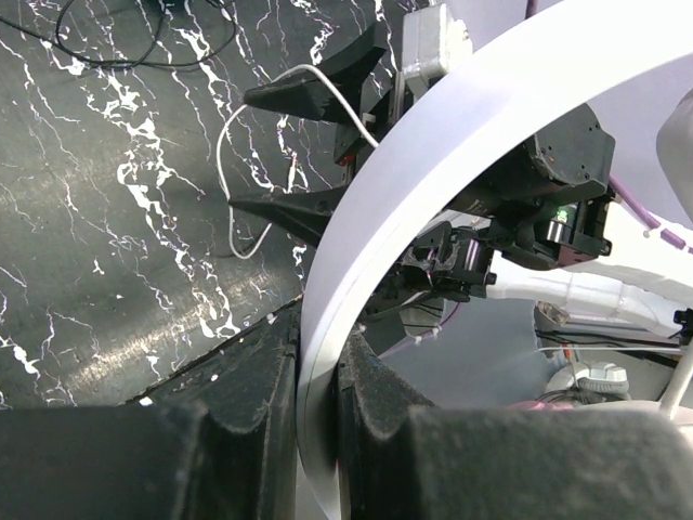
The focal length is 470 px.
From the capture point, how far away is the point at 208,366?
0.510 metres

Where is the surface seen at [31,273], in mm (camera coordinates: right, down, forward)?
(-289, 12, 413)

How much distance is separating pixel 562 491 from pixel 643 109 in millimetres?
717

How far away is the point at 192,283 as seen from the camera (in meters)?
0.501

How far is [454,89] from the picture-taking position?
0.300 ft

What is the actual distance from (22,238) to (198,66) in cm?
25.6

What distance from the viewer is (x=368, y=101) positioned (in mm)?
361

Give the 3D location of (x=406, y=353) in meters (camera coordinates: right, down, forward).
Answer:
(0.086, 0.135, 0.678)

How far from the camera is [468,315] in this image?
75.8cm

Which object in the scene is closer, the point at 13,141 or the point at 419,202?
the point at 419,202

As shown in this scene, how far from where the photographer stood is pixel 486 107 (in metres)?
0.082

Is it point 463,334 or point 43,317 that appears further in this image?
point 463,334

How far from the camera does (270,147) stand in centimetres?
56.1

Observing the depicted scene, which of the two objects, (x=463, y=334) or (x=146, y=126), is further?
(x=463, y=334)

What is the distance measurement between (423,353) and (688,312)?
330mm

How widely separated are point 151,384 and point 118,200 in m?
0.190

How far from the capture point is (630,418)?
0.034 m
